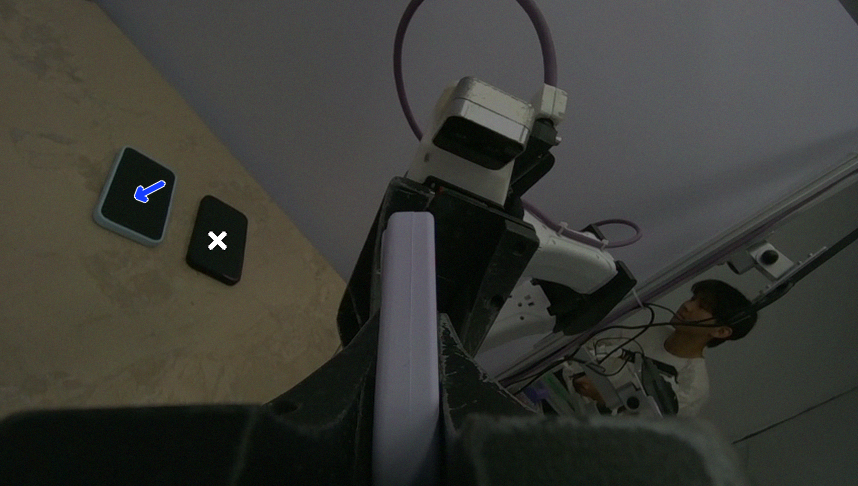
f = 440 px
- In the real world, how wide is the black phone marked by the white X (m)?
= 0.078
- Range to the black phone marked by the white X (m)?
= 0.613
